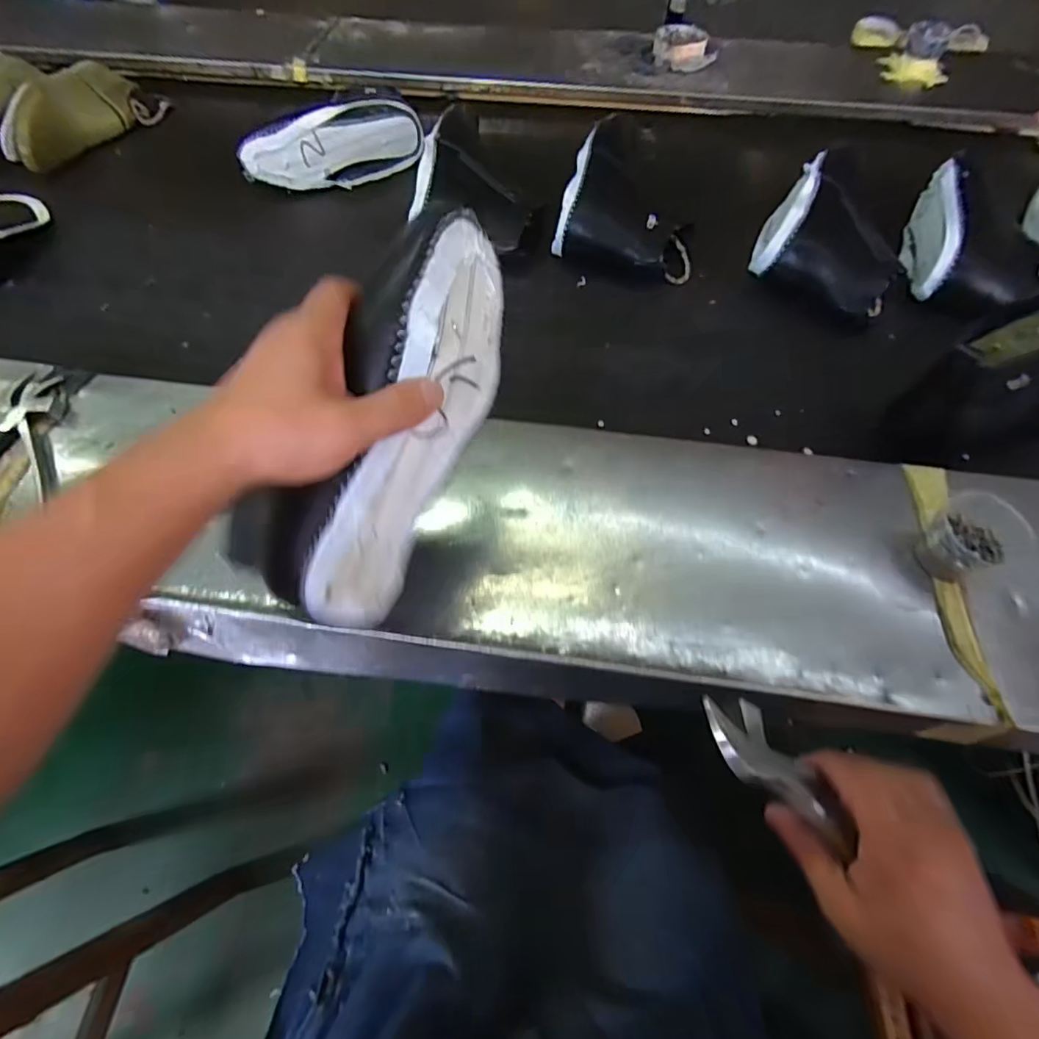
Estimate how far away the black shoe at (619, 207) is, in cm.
70.4
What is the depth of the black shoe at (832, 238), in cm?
64.4
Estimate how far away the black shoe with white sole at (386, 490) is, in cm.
31.3
